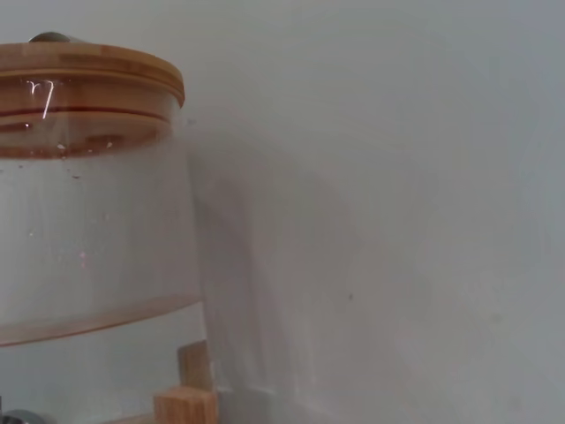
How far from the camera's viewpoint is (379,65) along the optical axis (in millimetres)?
362

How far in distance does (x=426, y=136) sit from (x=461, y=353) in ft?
0.473

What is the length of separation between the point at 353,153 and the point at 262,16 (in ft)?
0.398

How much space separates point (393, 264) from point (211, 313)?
146mm

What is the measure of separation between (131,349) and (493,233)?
0.228 meters

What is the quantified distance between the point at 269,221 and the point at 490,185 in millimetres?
153

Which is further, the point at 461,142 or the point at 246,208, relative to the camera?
the point at 246,208

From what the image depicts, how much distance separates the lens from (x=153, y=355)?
0.291 meters

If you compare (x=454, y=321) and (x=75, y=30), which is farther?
(x=75, y=30)

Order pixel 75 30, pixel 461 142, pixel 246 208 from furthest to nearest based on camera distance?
pixel 75 30
pixel 246 208
pixel 461 142

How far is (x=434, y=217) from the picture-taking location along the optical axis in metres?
0.354

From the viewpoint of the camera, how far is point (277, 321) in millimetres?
395

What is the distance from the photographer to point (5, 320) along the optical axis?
262mm

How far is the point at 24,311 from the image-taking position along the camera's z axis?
26.5 cm

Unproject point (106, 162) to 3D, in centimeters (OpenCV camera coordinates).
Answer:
(-9.6, -2.8, 28.4)

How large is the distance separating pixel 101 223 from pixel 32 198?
0.034 m

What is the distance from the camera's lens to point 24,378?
0.873 ft

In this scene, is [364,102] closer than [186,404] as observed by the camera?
No

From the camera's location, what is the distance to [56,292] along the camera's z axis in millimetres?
270

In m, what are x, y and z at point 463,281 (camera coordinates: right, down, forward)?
(0.114, 0.044, 0.350)

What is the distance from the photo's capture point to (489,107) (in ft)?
1.116

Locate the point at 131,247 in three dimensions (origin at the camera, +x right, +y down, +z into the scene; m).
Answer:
(-0.085, 0.018, 0.289)

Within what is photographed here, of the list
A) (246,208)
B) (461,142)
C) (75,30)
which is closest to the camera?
(461,142)
